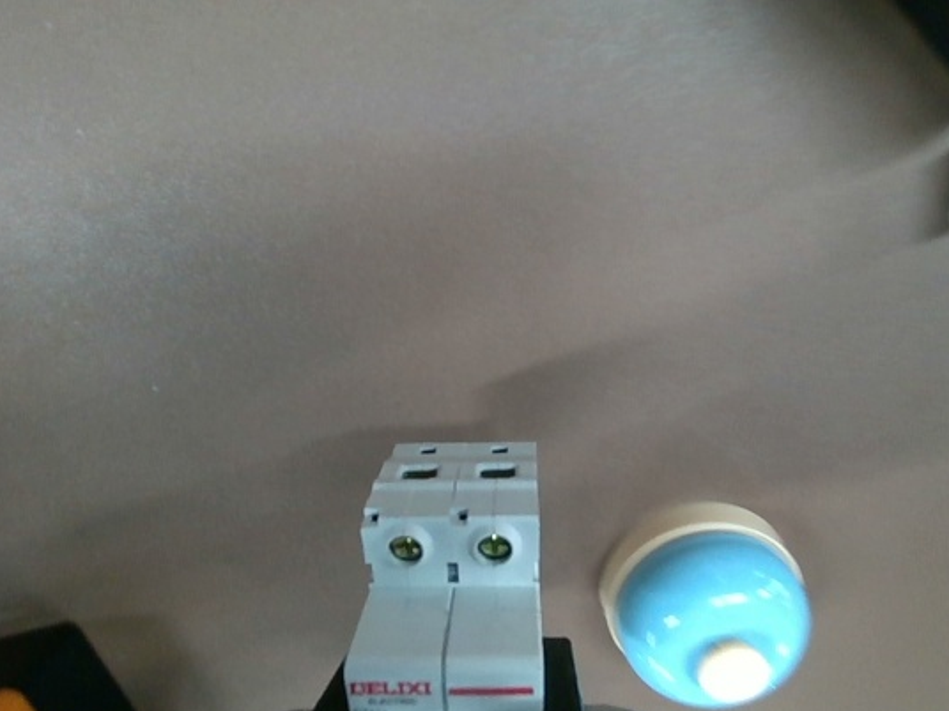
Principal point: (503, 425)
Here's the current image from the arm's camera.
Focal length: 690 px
how far is the blue dome from the camera along each axis (x right, y down, z forward)? give three numbers in metres.
(0.059, 0.053, 0.198)
What would the coordinates of the breaker be in the camera's reference frame (x right, y down, z forward), in metres?
(-0.010, 0.029, 0.142)
